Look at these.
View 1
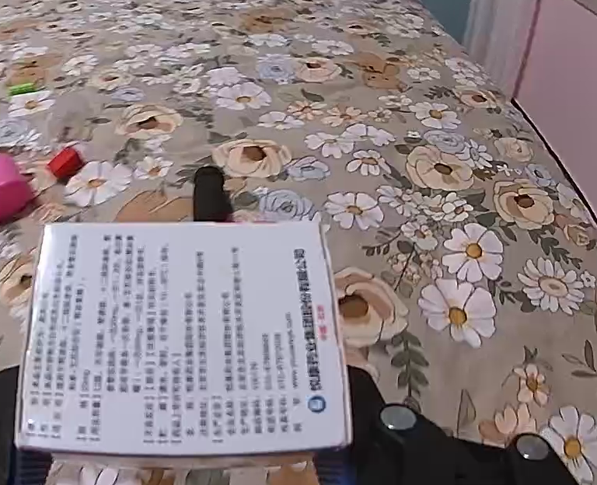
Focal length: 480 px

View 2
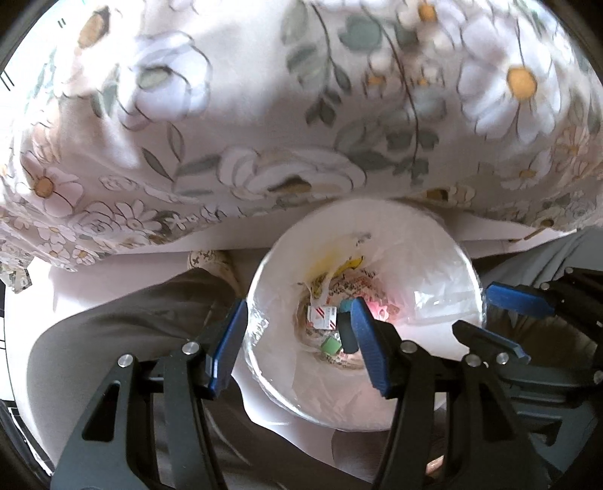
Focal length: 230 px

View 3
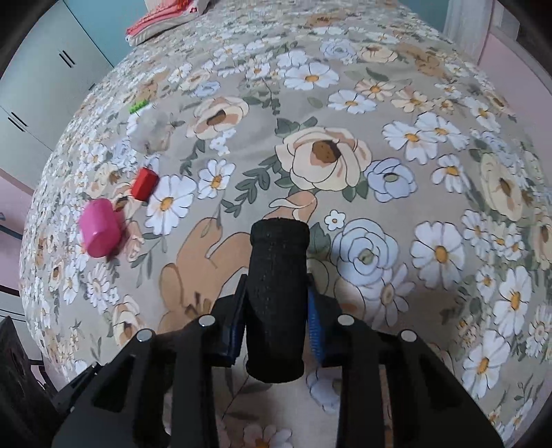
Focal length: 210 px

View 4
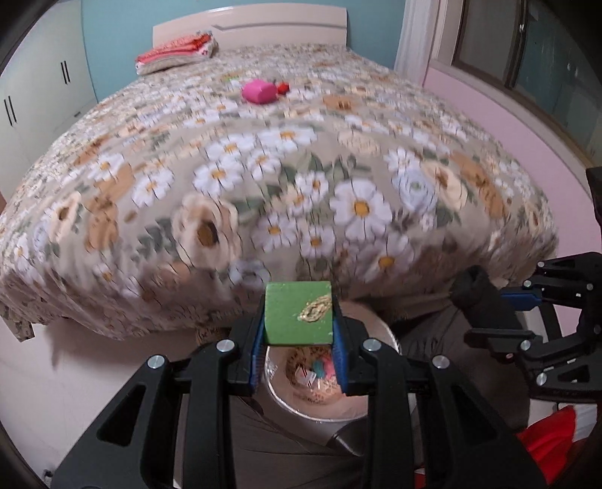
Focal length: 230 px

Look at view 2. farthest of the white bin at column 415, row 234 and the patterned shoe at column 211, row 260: The patterned shoe.
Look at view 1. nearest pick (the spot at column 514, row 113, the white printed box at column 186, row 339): The white printed box at column 186, row 339.
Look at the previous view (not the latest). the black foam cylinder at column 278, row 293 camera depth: 94 millimeters.
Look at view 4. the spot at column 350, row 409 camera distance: 375 millimeters.
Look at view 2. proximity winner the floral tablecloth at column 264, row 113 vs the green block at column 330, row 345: The floral tablecloth.
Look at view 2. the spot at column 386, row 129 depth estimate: 93 millimeters.
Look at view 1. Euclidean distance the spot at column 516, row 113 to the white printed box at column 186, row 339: 774 millimeters.
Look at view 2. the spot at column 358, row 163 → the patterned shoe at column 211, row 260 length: 436 millimeters.
